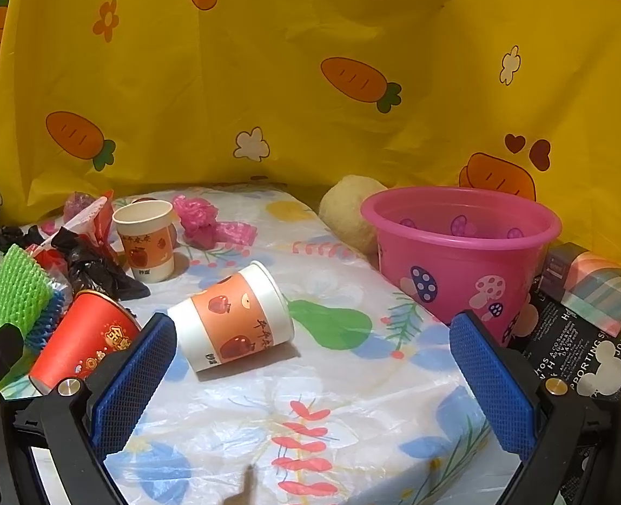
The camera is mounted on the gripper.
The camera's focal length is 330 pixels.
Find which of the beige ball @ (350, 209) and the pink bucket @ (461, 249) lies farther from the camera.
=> The beige ball.
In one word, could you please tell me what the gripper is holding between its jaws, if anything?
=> Nothing
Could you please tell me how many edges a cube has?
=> A cube has 12 edges.
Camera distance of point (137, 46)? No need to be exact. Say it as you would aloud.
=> Forty-two centimetres.
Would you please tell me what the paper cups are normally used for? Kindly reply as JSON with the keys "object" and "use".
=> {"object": "paper cup", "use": "holding drinks"}
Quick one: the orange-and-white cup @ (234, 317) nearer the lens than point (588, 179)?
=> Yep.
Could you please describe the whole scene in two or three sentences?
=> A two-jawed gripper with blue pads faces a surface covered with a floral plastic sheet, with a yellow carrot-patterned cloth hanging behind it. Paper cups and crumpled plastic items are gathered towards the left, while a pink tub stands on the right. A pale, rounded object sits partly behind the tub.
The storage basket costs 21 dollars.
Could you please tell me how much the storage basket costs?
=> The storage basket costs 21 dollars.
